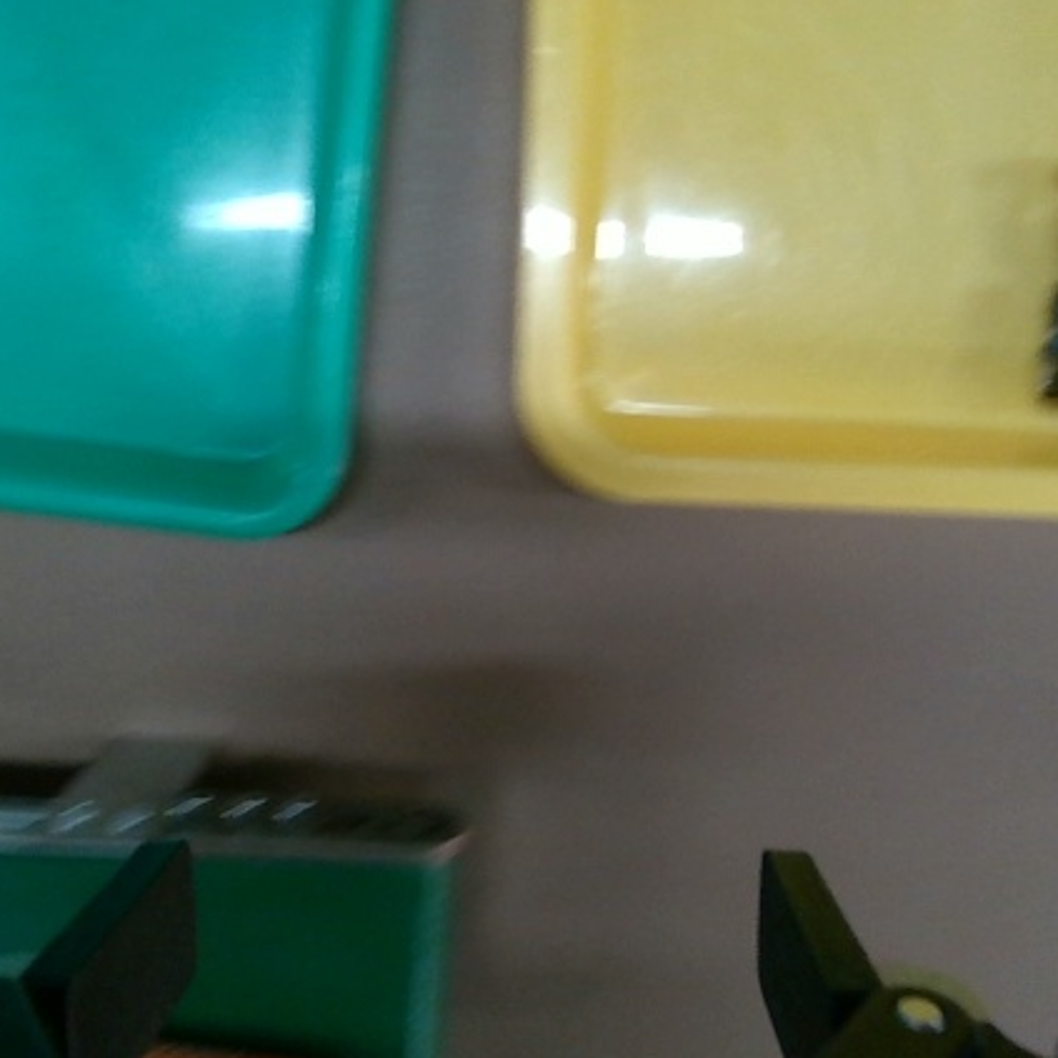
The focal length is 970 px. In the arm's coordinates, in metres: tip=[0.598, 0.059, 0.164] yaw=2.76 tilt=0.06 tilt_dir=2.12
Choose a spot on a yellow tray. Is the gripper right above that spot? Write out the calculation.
Yellow tray: at (806, 128)
Going straight down, the gripper lands at: (489, 629)
Gap right in the image ≈ 0.101 m
Gap up in the image ≈ 0.159 m
Image right, in the arm's axes = (cos(yaw), sin(yaw)) = (cos(2.76), sin(2.76)) = (-0.928, 0.372)
Image up, in the arm's axes = (-sin(yaw), cos(yaw)) = (-0.372, -0.928)
Move = gap right × image right + gap up × image up = 0.101 × (-0.928, 0.372) + 0.159 × (-0.372, -0.928) = (-0.153, -0.110) m
Target = tip + move = (0.598, 0.059) + (-0.153, -0.110) = (0.445, -0.051) m
Length of the move = √((-0.153)² + (-0.110)²) = 0.188 m
Lined up (within 0.02 m)? 0.188 ≥ 0.02, so no
